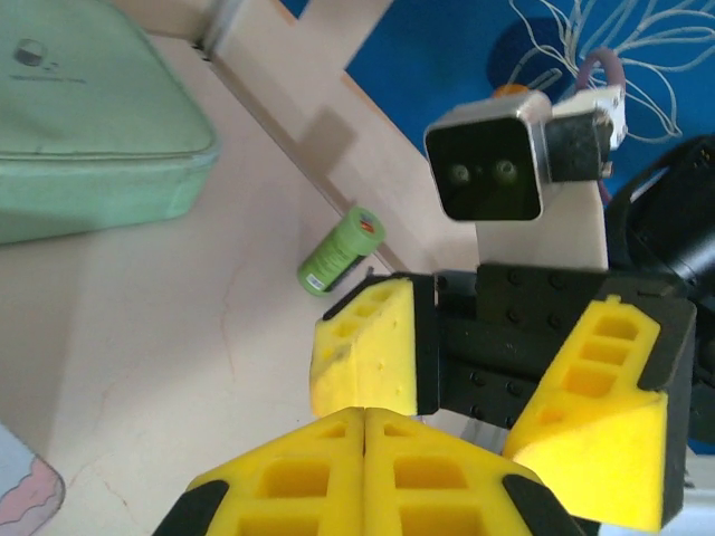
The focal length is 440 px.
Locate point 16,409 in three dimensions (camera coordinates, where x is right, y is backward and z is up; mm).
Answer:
(-219, -278, -92)

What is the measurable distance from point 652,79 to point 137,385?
627 mm

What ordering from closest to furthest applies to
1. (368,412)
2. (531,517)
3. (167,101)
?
(531,517) → (368,412) → (167,101)

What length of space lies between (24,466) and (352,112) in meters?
0.615

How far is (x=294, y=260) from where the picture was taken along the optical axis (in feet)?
1.747

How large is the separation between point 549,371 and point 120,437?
303 millimetres

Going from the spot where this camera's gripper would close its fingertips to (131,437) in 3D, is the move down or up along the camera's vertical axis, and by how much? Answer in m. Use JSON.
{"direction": "down", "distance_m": 0.087}

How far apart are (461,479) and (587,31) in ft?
2.025

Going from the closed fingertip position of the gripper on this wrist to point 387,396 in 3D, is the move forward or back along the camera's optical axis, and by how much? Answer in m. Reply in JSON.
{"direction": "forward", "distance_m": 0.071}

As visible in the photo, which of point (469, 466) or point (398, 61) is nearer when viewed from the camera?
point (469, 466)

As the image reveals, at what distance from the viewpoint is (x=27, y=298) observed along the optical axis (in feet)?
1.056

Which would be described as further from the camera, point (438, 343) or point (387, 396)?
point (438, 343)

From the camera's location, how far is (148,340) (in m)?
0.360

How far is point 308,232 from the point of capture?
58.5cm

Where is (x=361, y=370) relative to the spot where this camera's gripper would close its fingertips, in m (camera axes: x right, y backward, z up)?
(-0.001, -0.059, -0.001)

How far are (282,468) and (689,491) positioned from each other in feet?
1.286

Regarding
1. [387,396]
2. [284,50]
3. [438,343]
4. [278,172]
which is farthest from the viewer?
[284,50]

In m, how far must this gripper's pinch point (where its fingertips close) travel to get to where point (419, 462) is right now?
0.024

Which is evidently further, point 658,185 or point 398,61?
point 398,61

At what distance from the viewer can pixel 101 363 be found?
0.326 metres

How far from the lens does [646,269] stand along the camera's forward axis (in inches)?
7.89

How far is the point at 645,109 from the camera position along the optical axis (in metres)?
0.523

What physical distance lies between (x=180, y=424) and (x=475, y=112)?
0.307 m

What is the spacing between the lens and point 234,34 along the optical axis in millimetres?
754

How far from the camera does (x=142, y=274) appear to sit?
39.3cm

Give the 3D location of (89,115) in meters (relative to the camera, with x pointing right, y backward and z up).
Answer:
(-0.215, -0.348, 0.120)

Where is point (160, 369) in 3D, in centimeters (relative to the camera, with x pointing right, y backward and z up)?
(-15.9, -35.1, -8.3)
